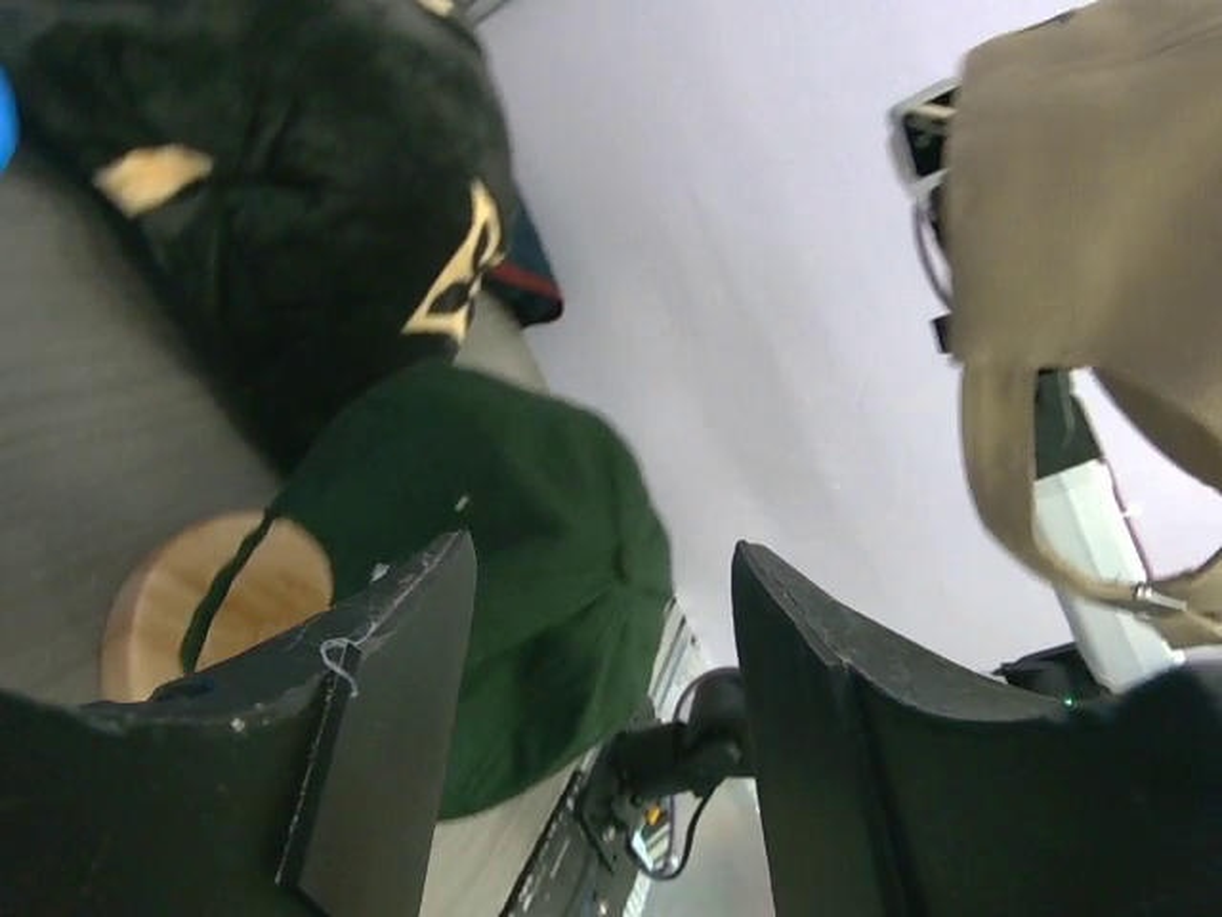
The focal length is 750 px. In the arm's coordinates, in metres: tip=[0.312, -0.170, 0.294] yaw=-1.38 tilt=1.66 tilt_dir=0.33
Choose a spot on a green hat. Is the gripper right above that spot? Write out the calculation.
Green hat: pixel (516, 554)
Where the gripper would land: left of the picture
Error right in the picture: about 0.053 m
Error up in the picture: about 0.072 m
Picture right, in the arm's axes = (cos(yaw), sin(yaw)) = (cos(-1.38), sin(-1.38)) = (0.190, -0.982)
Picture up, in the arm's axes = (-sin(yaw), cos(yaw)) = (0.982, 0.190)
Move = error right * picture right + error up * picture up = 0.053 * (0.190, -0.982) + 0.072 * (0.982, 0.190) = (0.081, -0.038) m
New position = tip + move = (0.312, -0.170) + (0.081, -0.038) = (0.393, -0.208) m
Distance to move = sqrt(0.081^2 + (-0.038)^2) = 0.089 m
Lined up (within 0.02 m)? 0.089 >= 0.02, so no
